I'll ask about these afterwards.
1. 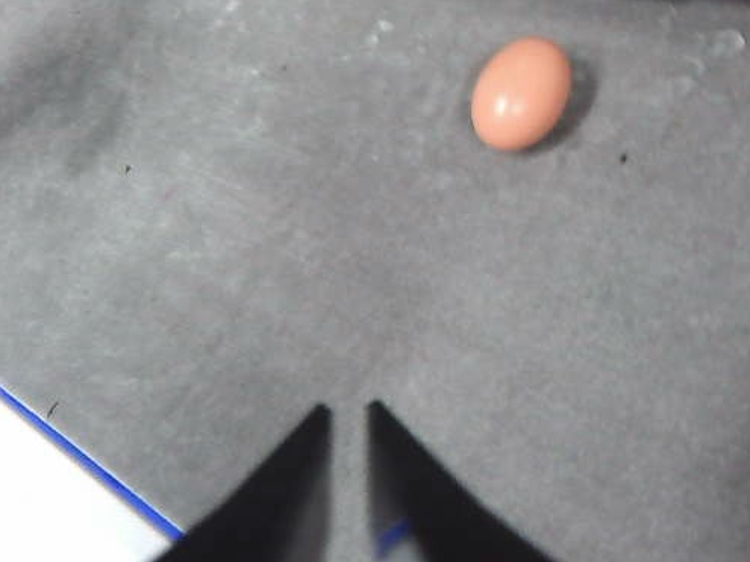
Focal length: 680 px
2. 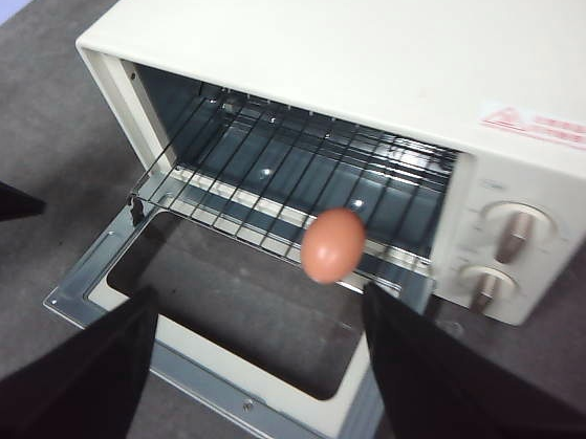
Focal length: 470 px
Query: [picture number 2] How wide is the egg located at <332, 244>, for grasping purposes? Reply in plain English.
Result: My estimate is 4.7 cm.
